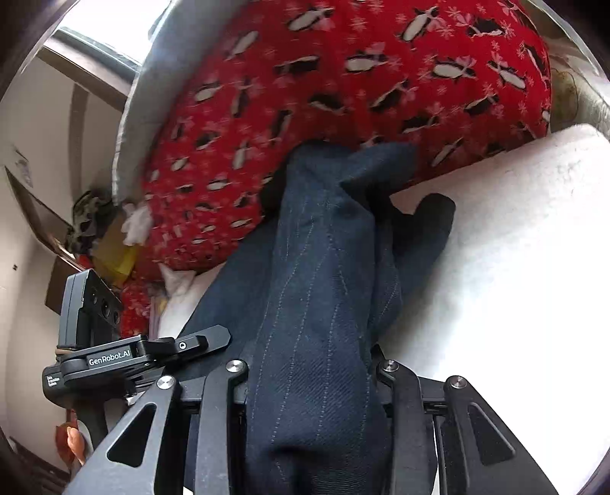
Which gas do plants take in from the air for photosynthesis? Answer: Carbon dioxide
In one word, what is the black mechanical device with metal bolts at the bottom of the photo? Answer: Gripper
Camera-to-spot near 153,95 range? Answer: It's 21 centimeters away.
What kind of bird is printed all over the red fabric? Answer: Penguins
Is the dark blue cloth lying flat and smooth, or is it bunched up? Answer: The dark blue cloth is bunched up with folds in it.
